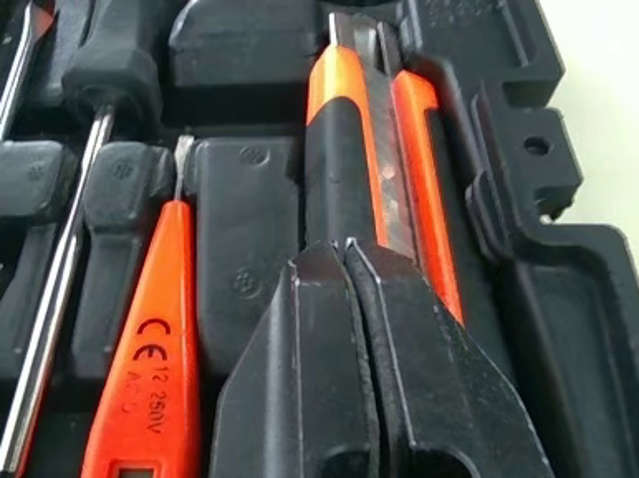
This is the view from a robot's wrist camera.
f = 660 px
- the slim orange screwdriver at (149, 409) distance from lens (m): 0.10
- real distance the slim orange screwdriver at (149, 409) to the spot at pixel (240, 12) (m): 0.10
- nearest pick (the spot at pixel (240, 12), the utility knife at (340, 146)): utility knife at (340, 146)
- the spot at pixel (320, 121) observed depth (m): 0.13
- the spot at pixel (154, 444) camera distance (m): 0.10
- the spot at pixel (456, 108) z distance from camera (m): 0.13
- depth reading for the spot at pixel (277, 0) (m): 0.16
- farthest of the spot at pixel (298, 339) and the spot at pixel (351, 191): spot at pixel (351, 191)
